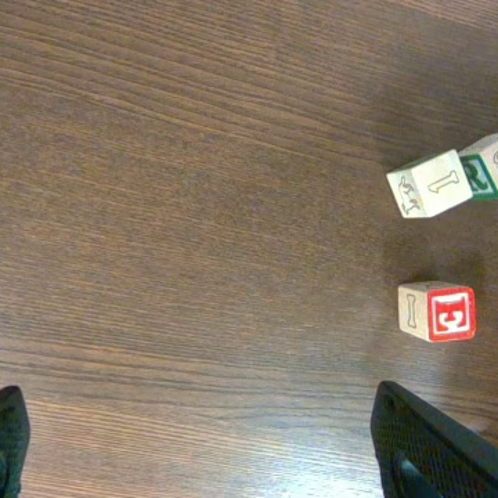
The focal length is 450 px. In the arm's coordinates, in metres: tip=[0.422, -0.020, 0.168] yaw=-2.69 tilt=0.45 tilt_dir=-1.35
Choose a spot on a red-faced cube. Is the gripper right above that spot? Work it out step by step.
Red-faced cube: pixel (437, 303)
Going straight down, the gripper lands at: (169, 300)
Offset right in the image ≈ 0.154 m
Offset up in the image ≈ 0.001 m
Image right, in the arm's axes = (cos(yaw), sin(yaw)) = (cos(-2.69), sin(-2.69)) = (-0.900, -0.436)
Image up, in the arm's axes = (-sin(yaw), cos(yaw)) = (0.436, -0.900)
Move = offset right × image right + offset up × image up = 0.154 × (-0.900, -0.436) + 0.001 × (0.436, -0.900) = (-0.138, -0.068) m
Target = tip + move = (0.422, -0.020) + (-0.138, -0.068) = (0.284, -0.088) m
Length of the move = √((-0.138)² + (-0.068)²) = 0.154 m
Lined up (within 0.02 m)? 0.154 ≥ 0.02, so no
